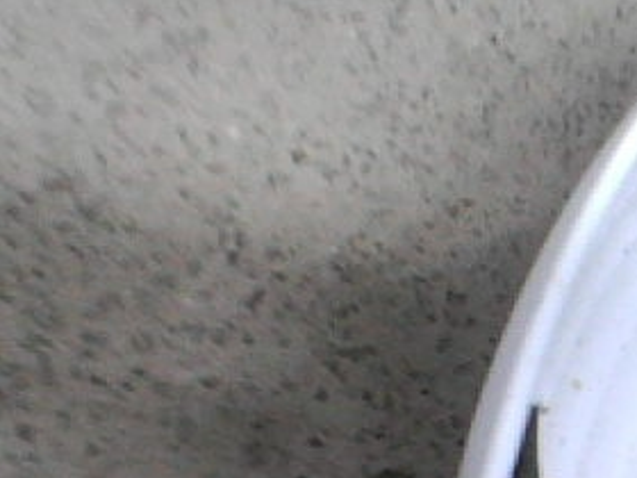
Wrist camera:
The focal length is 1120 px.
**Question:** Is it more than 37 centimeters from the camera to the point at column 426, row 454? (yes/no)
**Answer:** No.

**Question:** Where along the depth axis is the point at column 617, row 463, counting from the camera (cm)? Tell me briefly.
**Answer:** The point at column 617, row 463 is at a depth of 15.6 centimeters.

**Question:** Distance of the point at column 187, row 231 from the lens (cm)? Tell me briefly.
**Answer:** The distance from the camera to the point at column 187, row 231 is 19.4 centimeters.

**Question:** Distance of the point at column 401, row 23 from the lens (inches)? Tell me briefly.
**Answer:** The depth of the point at column 401, row 23 is 8.3 inches.

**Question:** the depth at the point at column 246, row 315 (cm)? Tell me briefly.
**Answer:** From the viewpoint of this photo, the point at column 246, row 315 is 19.2 centimeters away.

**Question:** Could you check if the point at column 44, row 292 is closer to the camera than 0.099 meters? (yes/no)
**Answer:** No.

